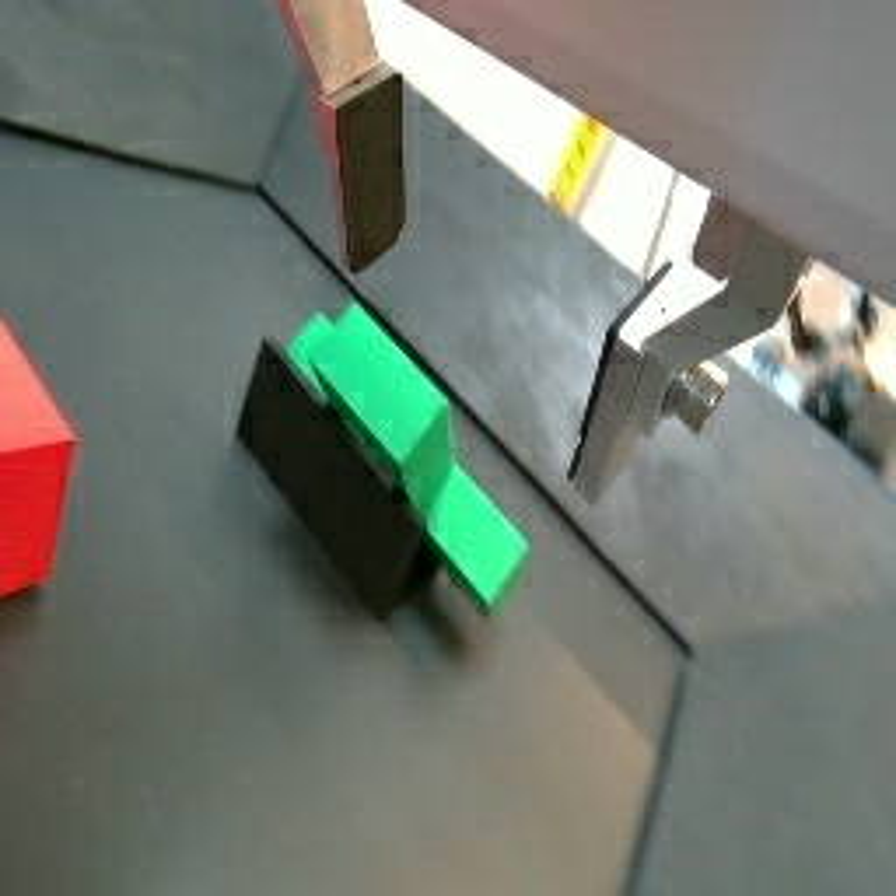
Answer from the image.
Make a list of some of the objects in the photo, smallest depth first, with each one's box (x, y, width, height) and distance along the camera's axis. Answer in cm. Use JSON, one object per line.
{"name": "green plastic block", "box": [312, 304, 143, 210], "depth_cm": 24.8}
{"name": "green plastic block", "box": [427, 466, 101, 150], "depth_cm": 27.6}
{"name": "green plastic block", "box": [287, 312, 45, 80], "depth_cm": 32.2}

